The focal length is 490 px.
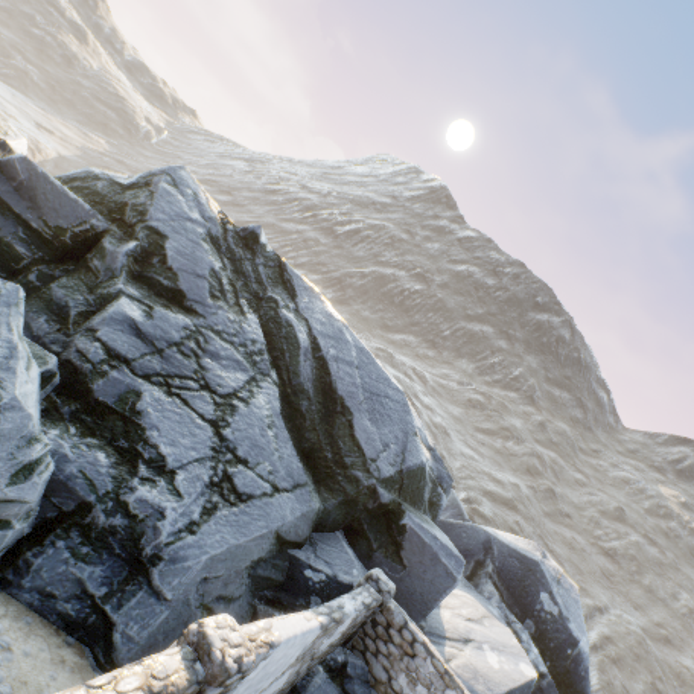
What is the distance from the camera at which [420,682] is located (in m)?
9.63

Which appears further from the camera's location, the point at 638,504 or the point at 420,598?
the point at 638,504

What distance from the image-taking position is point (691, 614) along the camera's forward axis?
46.5 m

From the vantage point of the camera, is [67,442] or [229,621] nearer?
[229,621]

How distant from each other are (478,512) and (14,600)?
1266 inches

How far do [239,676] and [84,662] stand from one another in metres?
4.08

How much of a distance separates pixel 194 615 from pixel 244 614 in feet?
6.52

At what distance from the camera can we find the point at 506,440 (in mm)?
58950

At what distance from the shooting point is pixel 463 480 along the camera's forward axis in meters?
40.2

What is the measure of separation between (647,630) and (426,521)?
39.6 metres

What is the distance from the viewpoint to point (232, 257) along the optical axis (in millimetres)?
14993

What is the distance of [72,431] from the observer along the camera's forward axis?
911cm

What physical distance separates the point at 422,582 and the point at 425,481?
141 inches

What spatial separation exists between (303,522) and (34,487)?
540 centimetres

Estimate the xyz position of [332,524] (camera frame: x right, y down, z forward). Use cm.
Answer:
(-36, 470, 1243)

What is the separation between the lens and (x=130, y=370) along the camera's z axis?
9959mm

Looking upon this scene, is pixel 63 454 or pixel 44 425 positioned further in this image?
pixel 44 425

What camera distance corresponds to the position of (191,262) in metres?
13.0

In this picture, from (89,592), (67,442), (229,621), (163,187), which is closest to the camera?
(229,621)

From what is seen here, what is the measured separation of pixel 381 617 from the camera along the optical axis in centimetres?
1024

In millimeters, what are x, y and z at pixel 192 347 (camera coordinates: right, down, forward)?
(-3510, 83, 11433)

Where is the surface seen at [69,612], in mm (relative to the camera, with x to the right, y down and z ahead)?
(-4562, 4413, 7925)

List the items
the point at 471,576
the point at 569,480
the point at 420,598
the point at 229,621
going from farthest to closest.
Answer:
the point at 569,480 > the point at 471,576 > the point at 420,598 > the point at 229,621
